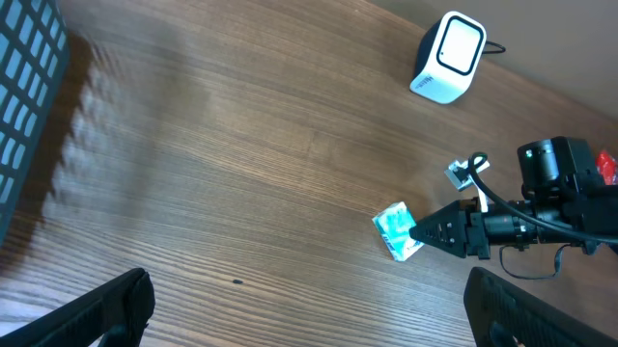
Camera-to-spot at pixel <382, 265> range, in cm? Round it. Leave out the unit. 47
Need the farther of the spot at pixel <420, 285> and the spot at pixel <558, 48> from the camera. spot at pixel <558, 48>
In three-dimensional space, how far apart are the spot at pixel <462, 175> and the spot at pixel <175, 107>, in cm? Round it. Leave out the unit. 40
